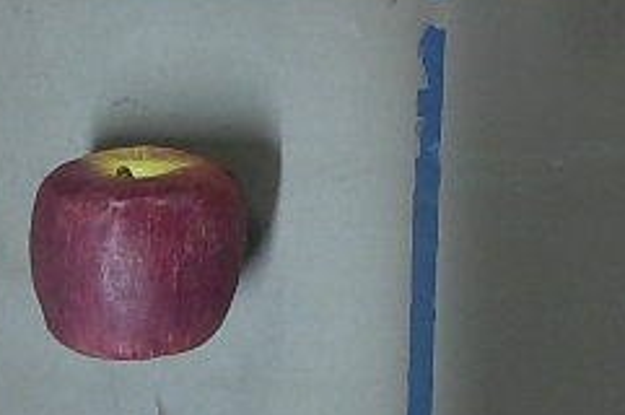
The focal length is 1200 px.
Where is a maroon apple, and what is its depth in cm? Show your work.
Location: (136, 226)
Endpoints: (29, 252), (245, 252)
Apparent span = 245 − 29 = 216 px
Actual span ≈ 7.4 cm
Depth = focal length × actual span ÷ apparent span = 1200 × 7.4 ÷ 216 = 41.1 cm
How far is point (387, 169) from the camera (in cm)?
47.1
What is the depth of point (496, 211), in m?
0.473
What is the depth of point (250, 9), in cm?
46.2
